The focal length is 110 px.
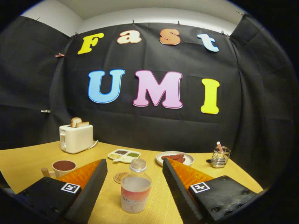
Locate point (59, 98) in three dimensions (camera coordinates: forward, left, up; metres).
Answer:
(0.859, 0.858, 0.149)

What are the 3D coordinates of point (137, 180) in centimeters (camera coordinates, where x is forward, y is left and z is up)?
(18.4, 2.0, -15.3)

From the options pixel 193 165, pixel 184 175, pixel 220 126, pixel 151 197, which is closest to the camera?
pixel 184 175

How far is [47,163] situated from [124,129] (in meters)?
0.561

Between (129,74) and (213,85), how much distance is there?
0.634m

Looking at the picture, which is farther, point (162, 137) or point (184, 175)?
point (162, 137)

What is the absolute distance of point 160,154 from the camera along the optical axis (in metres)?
0.597

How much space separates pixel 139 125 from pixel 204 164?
50.0cm

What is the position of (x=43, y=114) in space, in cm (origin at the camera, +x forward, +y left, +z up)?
(74.6, 100.8, -2.4)

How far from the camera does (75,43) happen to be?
2.999 ft

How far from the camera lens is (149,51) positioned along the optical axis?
2.654ft

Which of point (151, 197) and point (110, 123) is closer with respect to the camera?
point (151, 197)

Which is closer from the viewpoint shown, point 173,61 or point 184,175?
point 184,175

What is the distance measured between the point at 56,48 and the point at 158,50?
1.174m

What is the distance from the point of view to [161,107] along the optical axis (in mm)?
769

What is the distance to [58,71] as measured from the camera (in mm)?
865

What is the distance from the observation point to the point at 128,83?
79.8 cm

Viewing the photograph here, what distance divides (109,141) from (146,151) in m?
0.294

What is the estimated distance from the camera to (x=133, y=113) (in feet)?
2.562

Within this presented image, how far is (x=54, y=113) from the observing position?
2.770 feet

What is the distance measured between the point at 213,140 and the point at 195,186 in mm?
809

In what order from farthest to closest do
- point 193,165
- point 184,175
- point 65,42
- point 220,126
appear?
1. point 65,42
2. point 220,126
3. point 193,165
4. point 184,175

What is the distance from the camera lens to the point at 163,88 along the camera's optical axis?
2.542 feet
